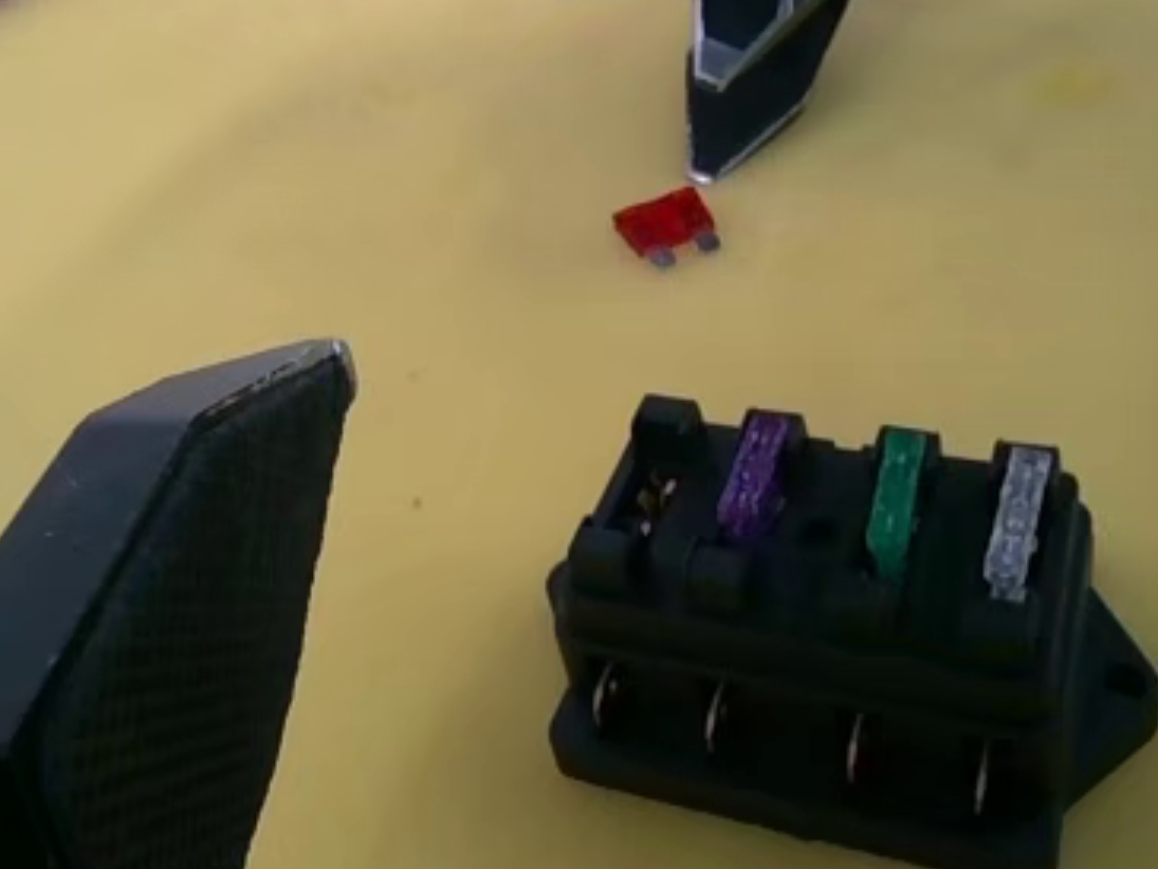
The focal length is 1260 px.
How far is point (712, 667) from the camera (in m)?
0.157
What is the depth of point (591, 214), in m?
0.271
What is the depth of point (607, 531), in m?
0.161
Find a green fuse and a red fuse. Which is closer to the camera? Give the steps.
Green fuse: pixel (893, 518), depth ≈ 15.1 cm
Red fuse: pixel (674, 220), depth ≈ 26.0 cm
Compare the depths: 15.1 < 26.0
Answer: green fuse
